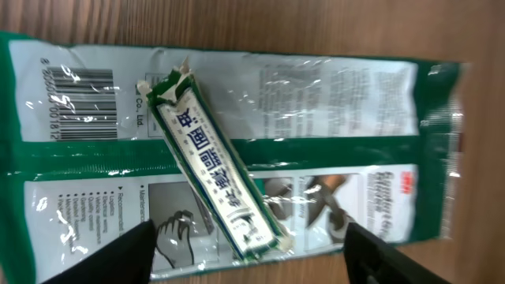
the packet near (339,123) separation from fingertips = 10 centimetres
